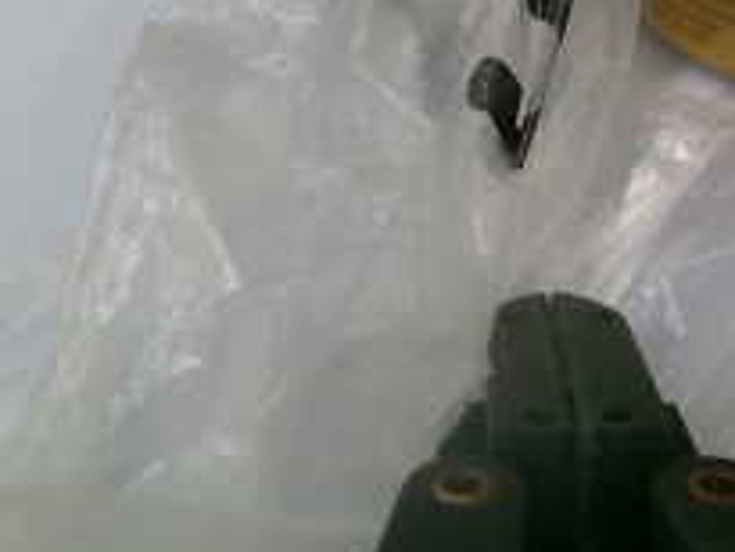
**How far does the camera sit from the surface at (668, 313), in cm? Round it. Use a full sentence.**
The surface at (668, 313) sits 10 cm from the camera.

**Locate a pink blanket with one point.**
I can't tell, because I don't see any pink blanket.

**Tell me the distance from the camera to the bag @ (252, 327). I need it in cm. Round it. Use a full sentence.**
The bag @ (252, 327) appears at a camera distance of 12 cm.

